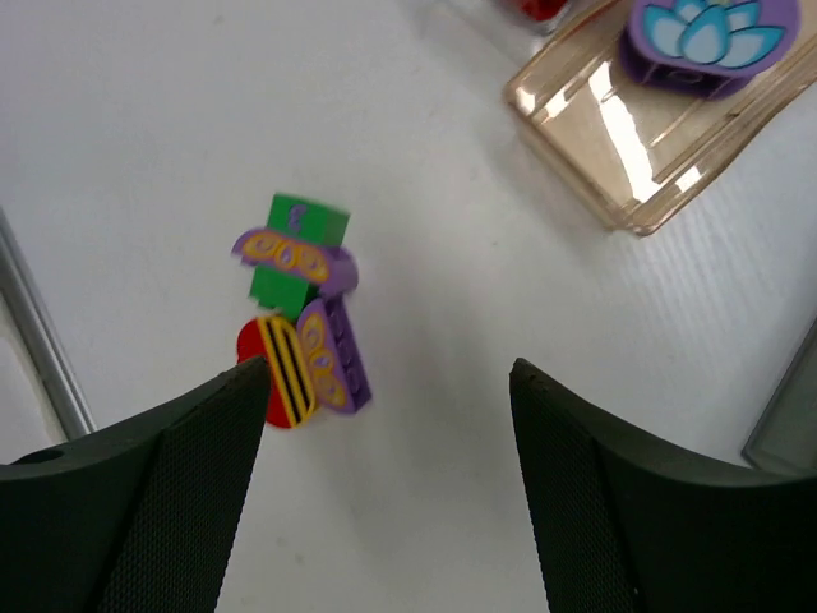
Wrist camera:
teleop check: sideways distance from claw to the green brick @ [296, 230]?
5.2cm left
Would the green brick @ [296, 230] remain out ahead of the end effector after it moves 5.1cm forward? Answer yes or no.
Yes
